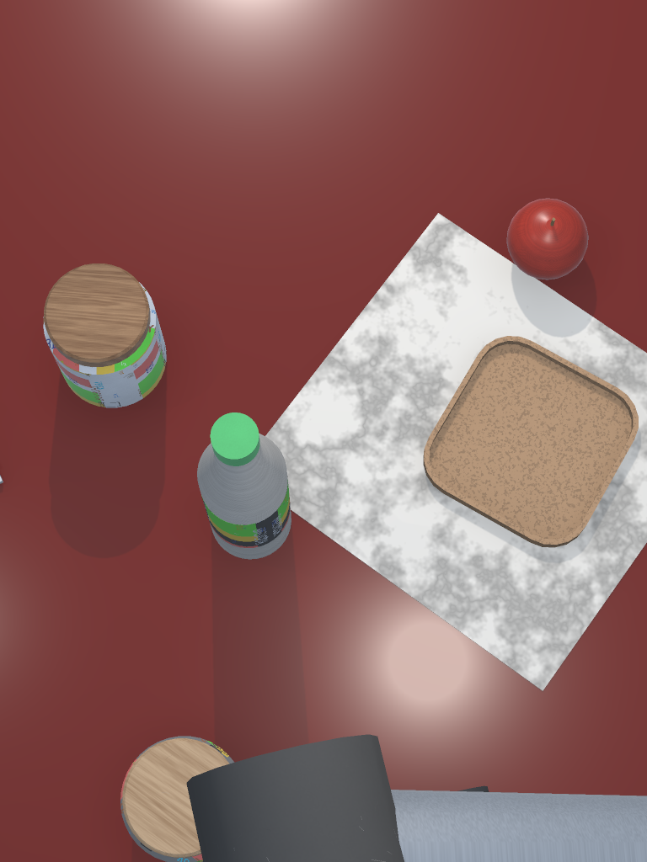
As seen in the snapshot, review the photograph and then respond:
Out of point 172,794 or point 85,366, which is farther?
point 85,366

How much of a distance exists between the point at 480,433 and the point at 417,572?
11.7 cm

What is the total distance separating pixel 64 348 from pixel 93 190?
0.656ft

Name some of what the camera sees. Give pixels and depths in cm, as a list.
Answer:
- bottle (244, 488): 111.2 cm
- tray (531, 441): 129.3 cm

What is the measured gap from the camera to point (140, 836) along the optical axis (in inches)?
44.20

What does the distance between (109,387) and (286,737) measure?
0.283 m

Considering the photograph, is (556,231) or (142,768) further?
(556,231)

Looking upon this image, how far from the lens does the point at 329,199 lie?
135.2cm

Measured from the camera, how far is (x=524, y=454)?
1291mm

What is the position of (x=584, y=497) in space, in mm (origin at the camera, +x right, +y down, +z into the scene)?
(194, 50, 1281)

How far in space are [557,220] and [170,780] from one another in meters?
0.499

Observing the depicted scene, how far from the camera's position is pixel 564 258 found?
1.287 meters

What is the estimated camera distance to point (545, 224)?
1.283 m

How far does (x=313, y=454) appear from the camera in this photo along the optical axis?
129.4cm

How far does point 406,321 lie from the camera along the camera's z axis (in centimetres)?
132.3

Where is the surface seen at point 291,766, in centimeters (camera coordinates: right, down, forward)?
(-1.1, 11.3, 57.8)

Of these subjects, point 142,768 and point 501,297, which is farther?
point 501,297

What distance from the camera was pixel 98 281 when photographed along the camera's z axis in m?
1.218
